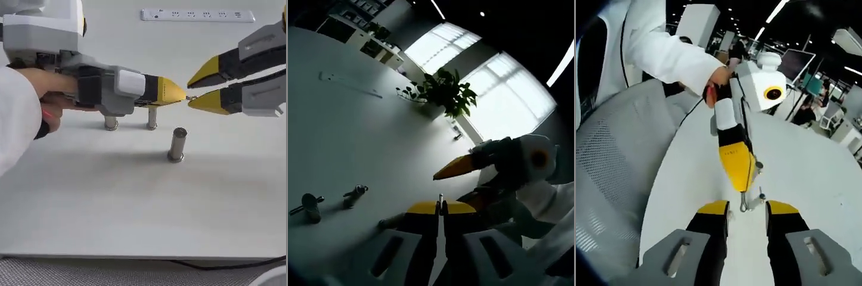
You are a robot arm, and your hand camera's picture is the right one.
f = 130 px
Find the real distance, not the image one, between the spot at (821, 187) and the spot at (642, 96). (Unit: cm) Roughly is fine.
59 cm

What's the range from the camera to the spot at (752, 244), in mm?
178 mm

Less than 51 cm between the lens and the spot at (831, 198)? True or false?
true

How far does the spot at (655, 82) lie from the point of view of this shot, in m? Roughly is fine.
0.26 m

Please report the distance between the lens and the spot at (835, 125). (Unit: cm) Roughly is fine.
221 cm

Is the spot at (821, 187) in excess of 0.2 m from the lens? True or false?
true

